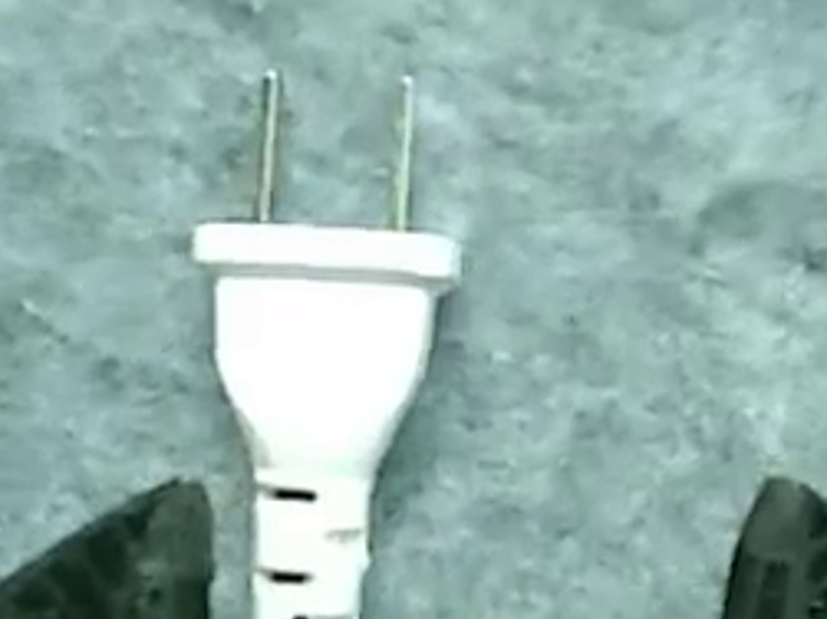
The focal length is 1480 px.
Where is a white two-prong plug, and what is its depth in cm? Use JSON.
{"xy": [324, 311], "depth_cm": 13.3}
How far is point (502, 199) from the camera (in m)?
0.14
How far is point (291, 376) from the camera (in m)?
0.13
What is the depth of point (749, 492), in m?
0.14
